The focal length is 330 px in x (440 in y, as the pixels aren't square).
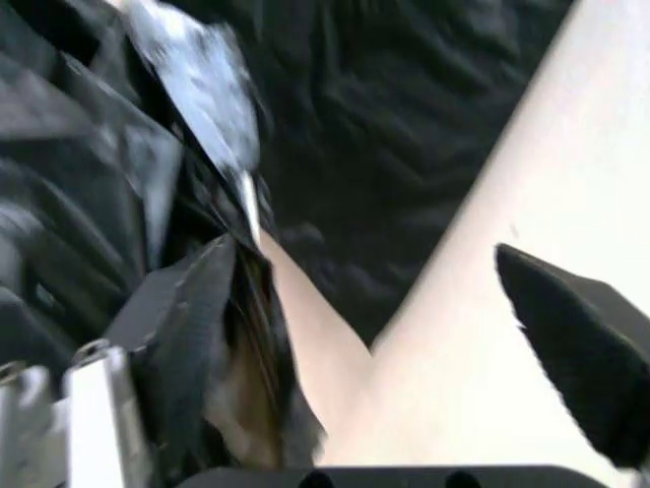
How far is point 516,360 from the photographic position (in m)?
0.335

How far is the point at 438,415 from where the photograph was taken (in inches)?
14.40

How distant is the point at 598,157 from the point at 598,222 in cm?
4.4

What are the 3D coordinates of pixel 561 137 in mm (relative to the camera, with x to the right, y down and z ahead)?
(221, -75, 301)

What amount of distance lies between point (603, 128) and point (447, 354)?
212 mm

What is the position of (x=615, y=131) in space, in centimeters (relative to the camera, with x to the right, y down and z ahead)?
(26.0, -7.6, 28.8)

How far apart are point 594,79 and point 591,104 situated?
0.015 m

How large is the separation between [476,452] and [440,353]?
0.302 feet

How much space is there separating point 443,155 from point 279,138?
0.546 ft

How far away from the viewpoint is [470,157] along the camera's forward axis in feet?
0.923

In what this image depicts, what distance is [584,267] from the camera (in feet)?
1.009

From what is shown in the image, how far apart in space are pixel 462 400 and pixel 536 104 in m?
0.234

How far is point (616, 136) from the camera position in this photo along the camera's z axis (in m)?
0.288

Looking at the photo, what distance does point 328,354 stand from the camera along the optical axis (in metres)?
0.394

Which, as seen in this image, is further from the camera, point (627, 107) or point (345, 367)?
point (345, 367)

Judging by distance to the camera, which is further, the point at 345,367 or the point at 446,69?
the point at 345,367

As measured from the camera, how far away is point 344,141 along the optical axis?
328 mm

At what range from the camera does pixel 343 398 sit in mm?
396

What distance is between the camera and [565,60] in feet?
0.963

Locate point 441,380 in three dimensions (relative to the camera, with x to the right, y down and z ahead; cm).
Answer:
(13.1, 11.0, 36.0)
